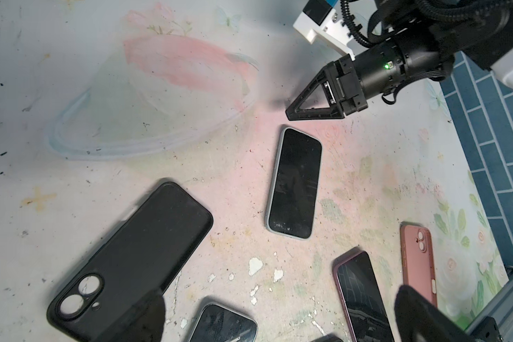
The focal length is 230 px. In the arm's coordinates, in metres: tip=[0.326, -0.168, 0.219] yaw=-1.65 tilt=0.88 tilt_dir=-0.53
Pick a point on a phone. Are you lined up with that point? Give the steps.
Phone: pixel (291, 207)
Going straight down, the gripper lands at: (190, 261)
Gap right in the picture ≈ 0.127 m
Gap up in the picture ≈ 0.061 m
Picture right, in the arm's axes = (cos(yaw), sin(yaw)) = (cos(-1.65), sin(-1.65)) = (-0.079, -0.997)
Picture up, in the arm's axes = (-sin(yaw), cos(yaw)) = (0.997, -0.079)
Move = gap right * picture right + gap up * picture up = 0.127 * (-0.079, -0.997) + 0.061 * (0.997, -0.079) = (0.051, -0.131) m
Target = tip + move = (0.326, -0.168) + (0.051, -0.131) = (0.377, -0.299) m
Distance to move = sqrt(0.051^2 + (-0.131)^2) = 0.141 m
Lined up (within 0.02 m)? 0.141 >= 0.02, so no
